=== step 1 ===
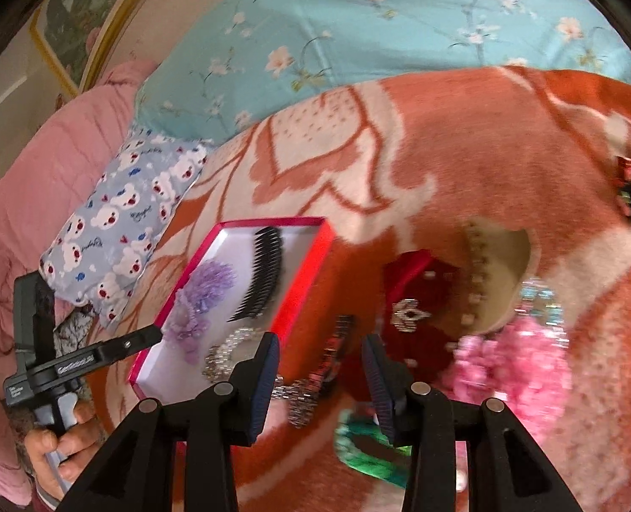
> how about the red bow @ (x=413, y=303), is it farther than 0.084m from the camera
Yes
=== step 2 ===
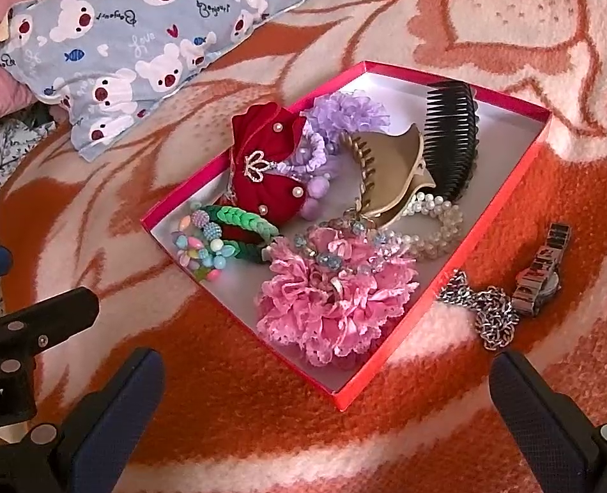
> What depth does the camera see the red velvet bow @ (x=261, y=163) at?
Roughly 0.299m.
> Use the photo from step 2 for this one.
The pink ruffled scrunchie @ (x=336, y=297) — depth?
Somewhere near 0.203m.
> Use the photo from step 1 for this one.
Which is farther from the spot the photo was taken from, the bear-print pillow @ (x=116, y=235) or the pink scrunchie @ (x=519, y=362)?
The bear-print pillow is the more distant one.
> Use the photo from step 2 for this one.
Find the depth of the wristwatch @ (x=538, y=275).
Looks like 0.213m.
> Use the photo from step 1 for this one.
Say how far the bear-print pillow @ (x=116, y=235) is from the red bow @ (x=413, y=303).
Roughly 0.594m in a straight line.
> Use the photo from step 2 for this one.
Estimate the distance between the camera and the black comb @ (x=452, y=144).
Looks like 0.292m.
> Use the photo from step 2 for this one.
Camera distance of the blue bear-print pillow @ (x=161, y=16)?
Maybe 0.459m.
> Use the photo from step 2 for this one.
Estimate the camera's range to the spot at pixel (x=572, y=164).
Looks like 0.277m.
